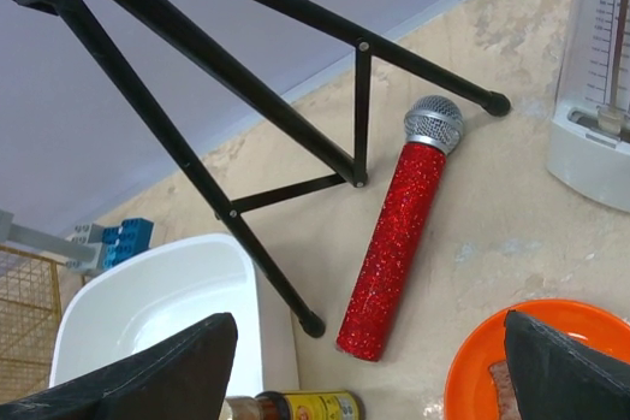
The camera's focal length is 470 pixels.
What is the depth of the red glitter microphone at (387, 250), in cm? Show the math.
Actual span ≈ 22.2 cm
Edge pixels: (350, 352), (444, 97)
Span in the image = √((444 - 350)² + (352 - 97)²) = 272 px
Distance from the camera = focal length × actual span / span in the image = 470 × 22.2 / 272 = 38.4 cm
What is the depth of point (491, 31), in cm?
43.8
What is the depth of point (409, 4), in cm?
48.0
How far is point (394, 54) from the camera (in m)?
0.320
